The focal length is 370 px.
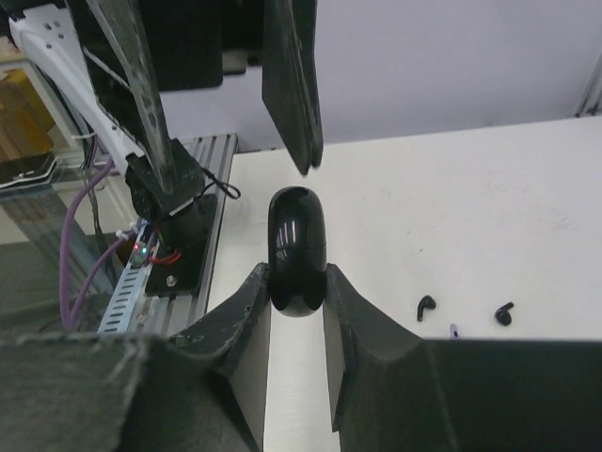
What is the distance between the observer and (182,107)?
0.72 meters

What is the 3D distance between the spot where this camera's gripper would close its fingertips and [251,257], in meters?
0.35

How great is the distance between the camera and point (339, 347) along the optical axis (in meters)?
0.09

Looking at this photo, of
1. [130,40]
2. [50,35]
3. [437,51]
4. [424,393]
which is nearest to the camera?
[424,393]

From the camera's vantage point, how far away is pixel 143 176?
41.0 cm

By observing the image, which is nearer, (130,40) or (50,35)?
(130,40)

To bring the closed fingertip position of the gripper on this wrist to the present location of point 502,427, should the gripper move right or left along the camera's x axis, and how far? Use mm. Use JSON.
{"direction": "right", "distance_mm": 18}

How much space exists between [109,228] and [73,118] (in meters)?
0.22

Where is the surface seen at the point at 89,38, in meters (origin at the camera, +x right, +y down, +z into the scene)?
(-0.088, -0.079, 0.150)

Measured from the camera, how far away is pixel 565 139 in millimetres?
625

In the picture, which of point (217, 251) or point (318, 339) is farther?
point (217, 251)

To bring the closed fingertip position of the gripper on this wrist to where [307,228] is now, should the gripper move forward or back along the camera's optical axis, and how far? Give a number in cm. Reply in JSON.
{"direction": "back", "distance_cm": 2.7}

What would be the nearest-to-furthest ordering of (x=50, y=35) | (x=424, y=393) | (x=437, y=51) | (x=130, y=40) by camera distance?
(x=424, y=393)
(x=130, y=40)
(x=50, y=35)
(x=437, y=51)

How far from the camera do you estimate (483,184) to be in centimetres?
55.6

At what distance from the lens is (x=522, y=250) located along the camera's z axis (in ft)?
1.49

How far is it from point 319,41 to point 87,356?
708 millimetres

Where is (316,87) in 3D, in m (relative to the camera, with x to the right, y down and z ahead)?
(0.005, -0.055, 0.141)

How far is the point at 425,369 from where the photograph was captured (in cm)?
4.1

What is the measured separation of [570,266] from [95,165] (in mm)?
809

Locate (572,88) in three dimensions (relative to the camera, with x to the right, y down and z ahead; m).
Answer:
(0.533, -0.276, 0.716)

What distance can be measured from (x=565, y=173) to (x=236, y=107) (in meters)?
0.58

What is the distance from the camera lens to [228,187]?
0.61m

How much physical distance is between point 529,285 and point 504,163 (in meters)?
0.26

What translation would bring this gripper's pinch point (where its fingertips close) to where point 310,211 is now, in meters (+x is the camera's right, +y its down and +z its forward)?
(0.004, -0.024, -0.024)

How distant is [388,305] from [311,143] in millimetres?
314

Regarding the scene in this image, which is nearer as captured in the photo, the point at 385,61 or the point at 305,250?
the point at 305,250

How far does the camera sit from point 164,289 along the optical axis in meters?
0.46
